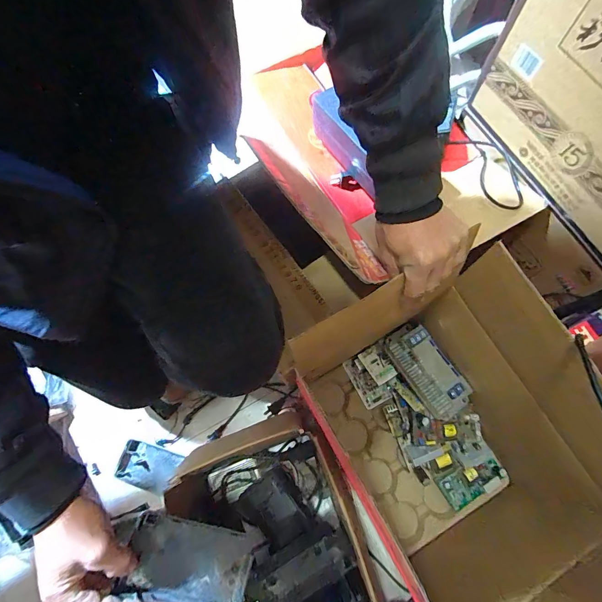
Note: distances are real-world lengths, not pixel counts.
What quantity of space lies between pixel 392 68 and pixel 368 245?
0.929 feet

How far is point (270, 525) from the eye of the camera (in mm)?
608

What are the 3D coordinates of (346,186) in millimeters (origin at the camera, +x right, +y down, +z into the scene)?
(79, -199, 606)

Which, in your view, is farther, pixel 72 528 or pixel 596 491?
pixel 596 491

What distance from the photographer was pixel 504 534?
592 mm

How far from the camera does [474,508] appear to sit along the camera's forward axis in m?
0.646

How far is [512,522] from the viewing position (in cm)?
58.8

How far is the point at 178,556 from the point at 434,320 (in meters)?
0.527

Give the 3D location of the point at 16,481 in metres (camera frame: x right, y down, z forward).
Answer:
(-0.262, 0.166, 0.322)

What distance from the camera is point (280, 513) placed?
60.8 centimetres

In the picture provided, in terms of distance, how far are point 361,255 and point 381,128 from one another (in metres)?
0.205

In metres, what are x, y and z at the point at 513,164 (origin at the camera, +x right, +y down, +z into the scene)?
(0.348, -0.223, 0.566)

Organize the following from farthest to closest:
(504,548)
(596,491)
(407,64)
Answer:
(504,548), (596,491), (407,64)

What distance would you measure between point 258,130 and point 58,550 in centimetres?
62.6

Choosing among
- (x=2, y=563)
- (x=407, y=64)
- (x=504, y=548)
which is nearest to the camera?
(x=407, y=64)

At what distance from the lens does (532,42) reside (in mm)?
456

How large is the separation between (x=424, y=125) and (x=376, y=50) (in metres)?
0.077

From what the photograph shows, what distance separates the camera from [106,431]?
695 millimetres

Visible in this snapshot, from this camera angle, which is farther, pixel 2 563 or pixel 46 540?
pixel 2 563

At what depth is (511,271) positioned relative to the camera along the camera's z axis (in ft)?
1.327

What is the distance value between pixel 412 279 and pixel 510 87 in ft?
1.204

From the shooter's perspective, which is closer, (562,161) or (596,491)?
(596,491)

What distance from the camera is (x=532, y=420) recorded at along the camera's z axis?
50.1cm
